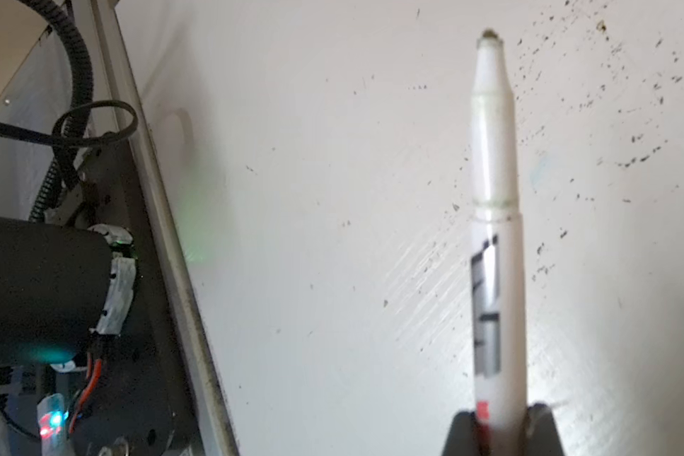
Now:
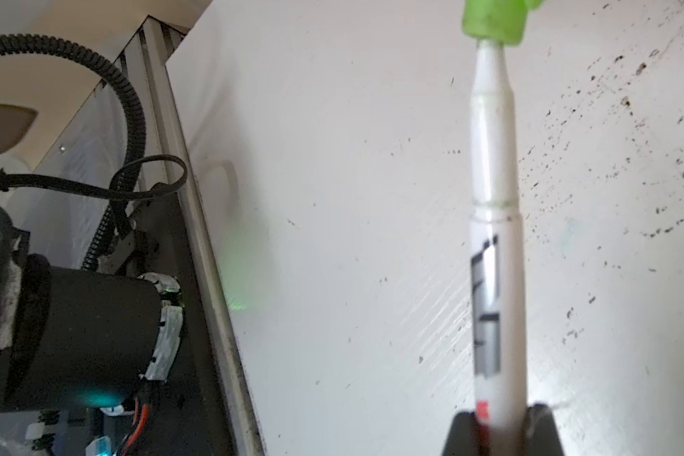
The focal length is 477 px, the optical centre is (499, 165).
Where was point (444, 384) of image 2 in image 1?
[410, 327]
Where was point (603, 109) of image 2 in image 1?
[578, 35]
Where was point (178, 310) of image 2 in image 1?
[130, 262]
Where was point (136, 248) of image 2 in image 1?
[84, 200]
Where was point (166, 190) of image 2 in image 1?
[115, 138]
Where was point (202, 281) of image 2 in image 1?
[158, 234]
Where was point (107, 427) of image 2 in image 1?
[60, 384]
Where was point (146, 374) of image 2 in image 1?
[97, 328]
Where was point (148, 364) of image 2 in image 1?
[99, 318]
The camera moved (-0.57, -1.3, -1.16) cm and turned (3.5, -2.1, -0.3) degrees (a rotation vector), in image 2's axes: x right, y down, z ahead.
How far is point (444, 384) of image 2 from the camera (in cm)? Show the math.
Same point in image 1: (410, 327)
Lens distortion: small, but non-square pixels can throw off triangulation
Depth by eye: about 18.5 cm
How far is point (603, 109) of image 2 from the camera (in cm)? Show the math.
Same point in image 1: (578, 35)
Lens distortion: small, but non-square pixels can throw off triangulation
Depth by eye: about 18.7 cm
